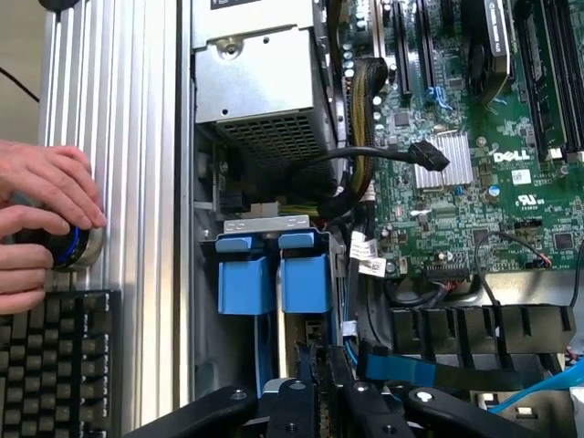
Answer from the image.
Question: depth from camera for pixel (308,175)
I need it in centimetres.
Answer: I'd estimate 27.2 centimetres.

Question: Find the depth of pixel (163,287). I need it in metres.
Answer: Looks like 0.358 metres.

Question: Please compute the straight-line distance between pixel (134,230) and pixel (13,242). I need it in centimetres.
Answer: About 10.2 centimetres.

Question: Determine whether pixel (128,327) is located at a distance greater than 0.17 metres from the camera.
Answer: yes

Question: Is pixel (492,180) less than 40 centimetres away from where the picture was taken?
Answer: yes

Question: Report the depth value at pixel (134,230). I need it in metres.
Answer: It's 0.375 metres away.

